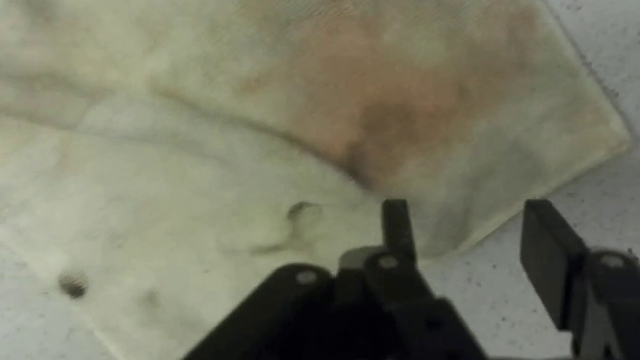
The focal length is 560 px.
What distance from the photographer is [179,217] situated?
0.28 metres

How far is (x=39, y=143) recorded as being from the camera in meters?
0.27

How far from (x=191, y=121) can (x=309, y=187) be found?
62 millimetres

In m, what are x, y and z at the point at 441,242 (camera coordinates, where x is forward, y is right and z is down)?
(0.283, 0.063, 0.032)

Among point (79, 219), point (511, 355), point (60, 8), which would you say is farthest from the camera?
point (511, 355)

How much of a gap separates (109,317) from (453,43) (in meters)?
0.23

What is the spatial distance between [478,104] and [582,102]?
48 millimetres

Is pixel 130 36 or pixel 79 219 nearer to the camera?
pixel 130 36

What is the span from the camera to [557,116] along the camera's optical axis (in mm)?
251

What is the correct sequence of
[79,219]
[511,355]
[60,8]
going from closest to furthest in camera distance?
[60,8] < [79,219] < [511,355]

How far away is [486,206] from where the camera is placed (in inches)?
10.74

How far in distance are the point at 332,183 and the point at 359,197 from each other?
0.048ft

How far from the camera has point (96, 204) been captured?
11.03 inches

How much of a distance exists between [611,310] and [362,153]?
0.17 meters

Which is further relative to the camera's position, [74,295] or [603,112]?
[74,295]

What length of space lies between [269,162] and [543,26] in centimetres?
13.8

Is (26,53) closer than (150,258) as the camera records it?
Yes

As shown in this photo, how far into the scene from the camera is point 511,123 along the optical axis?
254mm

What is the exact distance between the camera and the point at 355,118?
25.6 cm

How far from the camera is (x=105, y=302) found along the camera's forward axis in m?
0.30

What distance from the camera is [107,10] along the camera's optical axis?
0.787 feet

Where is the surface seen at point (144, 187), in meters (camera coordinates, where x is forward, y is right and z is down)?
(0.275, -0.084, 0.003)

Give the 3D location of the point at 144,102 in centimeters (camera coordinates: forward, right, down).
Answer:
(25.7, -7.9, -3.5)
